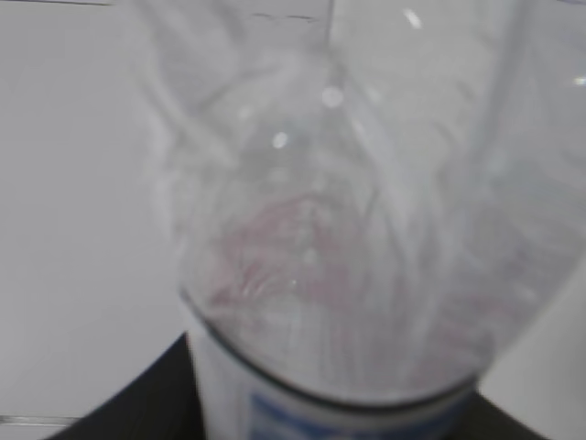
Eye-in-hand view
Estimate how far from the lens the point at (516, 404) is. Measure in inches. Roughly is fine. 12
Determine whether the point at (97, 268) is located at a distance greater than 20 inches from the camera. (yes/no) No.
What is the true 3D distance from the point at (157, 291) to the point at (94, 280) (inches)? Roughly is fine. 2
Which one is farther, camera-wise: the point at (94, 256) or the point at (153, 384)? point at (94, 256)
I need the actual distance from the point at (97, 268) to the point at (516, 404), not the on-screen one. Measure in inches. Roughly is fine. 12
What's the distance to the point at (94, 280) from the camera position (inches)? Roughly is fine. 14
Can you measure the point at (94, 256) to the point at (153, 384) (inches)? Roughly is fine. 12
